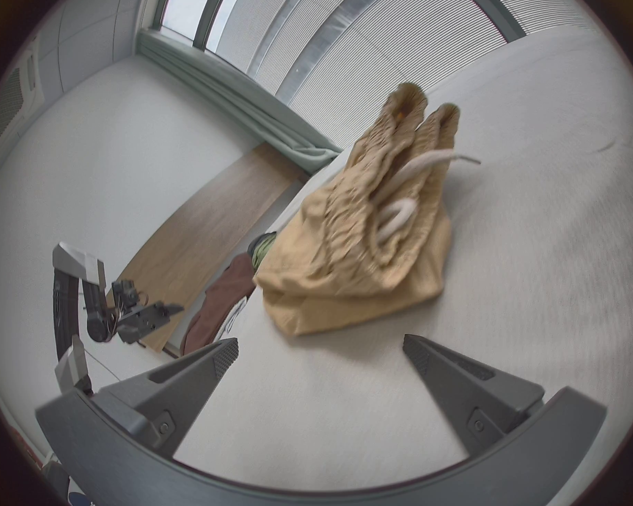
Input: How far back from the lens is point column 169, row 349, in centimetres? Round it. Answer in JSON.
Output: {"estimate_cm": 65}
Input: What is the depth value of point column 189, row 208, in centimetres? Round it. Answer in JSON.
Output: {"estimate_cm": 85}
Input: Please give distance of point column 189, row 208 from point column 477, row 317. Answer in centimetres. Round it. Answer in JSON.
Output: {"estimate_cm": 114}
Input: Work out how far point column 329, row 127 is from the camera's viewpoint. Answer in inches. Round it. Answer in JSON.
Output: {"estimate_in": 40}
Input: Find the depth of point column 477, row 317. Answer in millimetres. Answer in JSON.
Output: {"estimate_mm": 52}
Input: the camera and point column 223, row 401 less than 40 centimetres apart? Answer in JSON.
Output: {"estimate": true}
